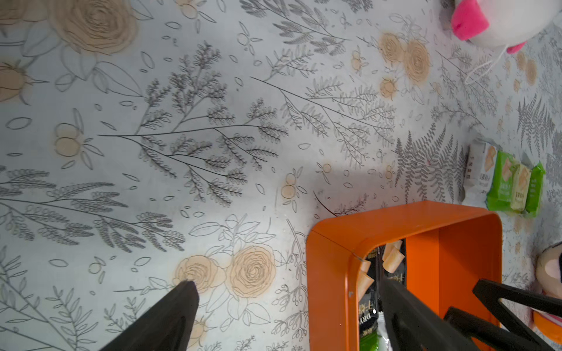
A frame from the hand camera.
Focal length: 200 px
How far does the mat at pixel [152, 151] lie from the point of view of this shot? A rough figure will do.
Its depth is about 13 centimetres.
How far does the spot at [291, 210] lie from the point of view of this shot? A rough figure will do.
Its depth is about 17 centimetres.
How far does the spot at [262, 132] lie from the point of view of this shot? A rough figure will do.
Its depth is about 15 centimetres.
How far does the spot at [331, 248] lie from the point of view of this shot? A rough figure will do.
Its depth is about 14 centimetres.
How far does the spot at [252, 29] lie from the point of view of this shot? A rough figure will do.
Its depth is about 15 centimetres.
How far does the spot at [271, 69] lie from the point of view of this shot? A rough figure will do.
Its depth is about 16 centimetres.
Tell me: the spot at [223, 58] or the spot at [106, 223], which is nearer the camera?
That's the spot at [106, 223].
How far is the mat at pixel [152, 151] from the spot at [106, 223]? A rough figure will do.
Just about 5 centimetres.
